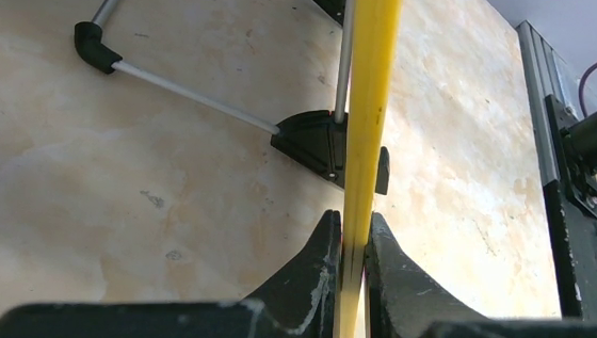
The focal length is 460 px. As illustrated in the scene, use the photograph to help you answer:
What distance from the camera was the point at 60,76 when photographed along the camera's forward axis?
0.667 feet

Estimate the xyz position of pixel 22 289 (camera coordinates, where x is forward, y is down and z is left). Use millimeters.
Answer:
(159, 39, 88)

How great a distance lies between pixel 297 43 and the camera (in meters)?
0.315

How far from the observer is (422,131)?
0.359m

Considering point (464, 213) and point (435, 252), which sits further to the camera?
point (464, 213)

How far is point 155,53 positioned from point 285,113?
0.077 meters

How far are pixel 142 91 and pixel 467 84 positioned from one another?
0.350m

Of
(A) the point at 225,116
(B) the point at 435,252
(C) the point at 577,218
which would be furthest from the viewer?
(C) the point at 577,218

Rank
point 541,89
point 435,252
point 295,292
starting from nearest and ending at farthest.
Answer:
point 295,292 < point 435,252 < point 541,89

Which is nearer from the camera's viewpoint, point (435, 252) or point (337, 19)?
point (435, 252)

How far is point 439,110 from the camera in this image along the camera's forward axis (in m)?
0.395

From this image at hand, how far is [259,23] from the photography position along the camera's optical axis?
30.1 cm

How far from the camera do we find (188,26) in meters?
0.262

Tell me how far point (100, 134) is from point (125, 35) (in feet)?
0.198

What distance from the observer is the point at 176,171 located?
8.38 inches

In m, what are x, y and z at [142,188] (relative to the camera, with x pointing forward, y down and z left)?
(0.199, 0.008, 0.064)

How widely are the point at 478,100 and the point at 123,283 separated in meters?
0.392

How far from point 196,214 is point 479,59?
43.4 cm

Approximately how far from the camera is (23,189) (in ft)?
0.571

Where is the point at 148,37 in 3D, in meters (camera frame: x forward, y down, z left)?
(0.241, -0.066, 0.075)

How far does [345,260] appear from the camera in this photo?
4.77 inches

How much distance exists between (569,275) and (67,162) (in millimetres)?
401

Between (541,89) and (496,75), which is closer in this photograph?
(496,75)
